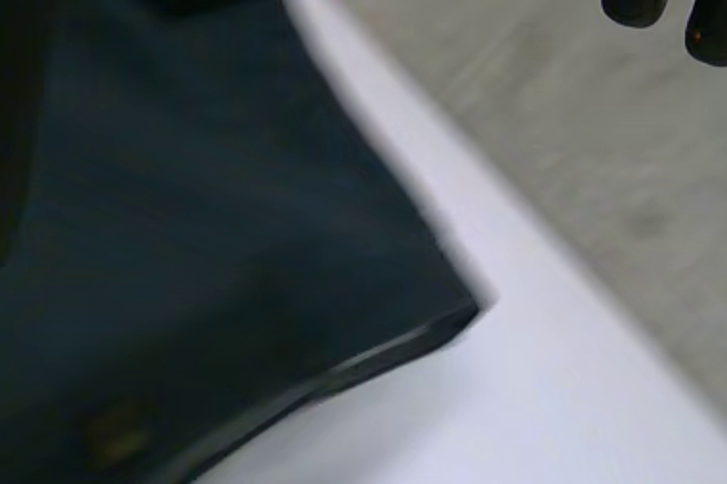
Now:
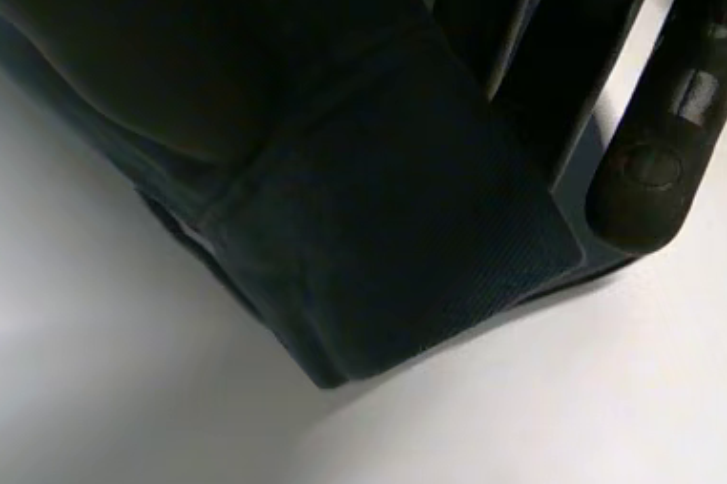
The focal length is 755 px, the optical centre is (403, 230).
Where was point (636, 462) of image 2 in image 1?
out of view
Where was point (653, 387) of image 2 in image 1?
out of view
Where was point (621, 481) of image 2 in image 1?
out of view
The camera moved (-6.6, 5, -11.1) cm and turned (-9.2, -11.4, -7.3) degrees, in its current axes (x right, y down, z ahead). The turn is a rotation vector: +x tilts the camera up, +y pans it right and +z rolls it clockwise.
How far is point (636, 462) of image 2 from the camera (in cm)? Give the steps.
Same point in image 1: out of view, so can't triangulate
Depth ≈ 36.1 cm
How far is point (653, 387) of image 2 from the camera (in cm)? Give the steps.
Same point in image 1: out of view, so can't triangulate
Depth ≈ 40.0 cm
